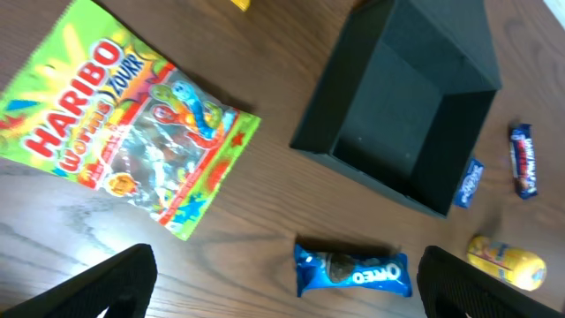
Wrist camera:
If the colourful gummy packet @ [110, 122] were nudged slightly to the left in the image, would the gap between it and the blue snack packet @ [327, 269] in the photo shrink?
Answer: no
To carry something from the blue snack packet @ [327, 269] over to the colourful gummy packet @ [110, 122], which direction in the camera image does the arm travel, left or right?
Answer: left
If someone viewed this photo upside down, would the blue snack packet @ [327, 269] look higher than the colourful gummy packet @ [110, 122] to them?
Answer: yes
